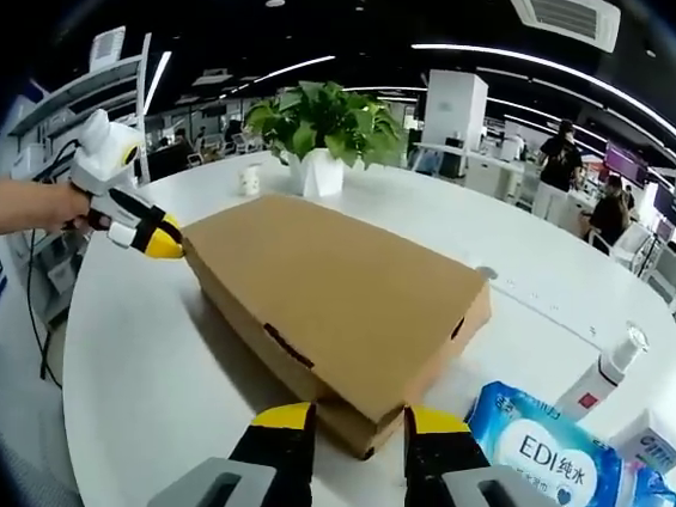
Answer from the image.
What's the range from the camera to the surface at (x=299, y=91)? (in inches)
Roughly 18.0 in from the viewpoint.
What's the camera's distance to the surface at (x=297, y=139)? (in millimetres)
It's roughly 469 mm from the lens.
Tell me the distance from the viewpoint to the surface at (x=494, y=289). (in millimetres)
312 mm.
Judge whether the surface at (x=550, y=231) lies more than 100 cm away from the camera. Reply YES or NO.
NO
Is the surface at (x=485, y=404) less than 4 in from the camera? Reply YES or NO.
NO
